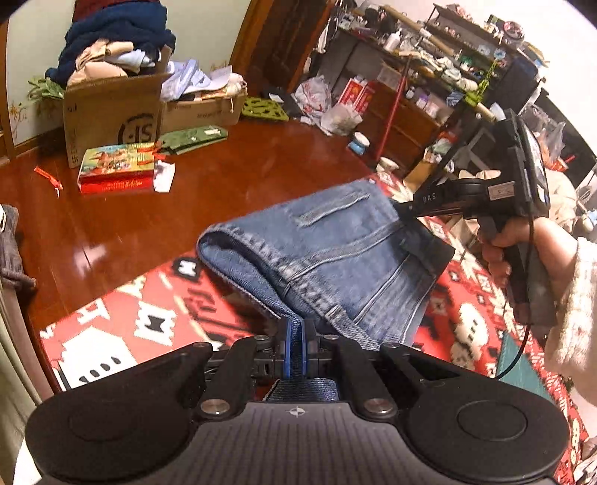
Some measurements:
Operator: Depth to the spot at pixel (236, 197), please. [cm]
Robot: 105.4
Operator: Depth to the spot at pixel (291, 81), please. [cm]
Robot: 174.1
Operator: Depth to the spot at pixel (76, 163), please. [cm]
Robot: 80.0
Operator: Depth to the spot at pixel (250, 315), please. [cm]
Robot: 21.7
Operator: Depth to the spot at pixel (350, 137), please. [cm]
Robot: 178.4
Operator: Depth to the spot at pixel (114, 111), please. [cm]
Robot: 76.8
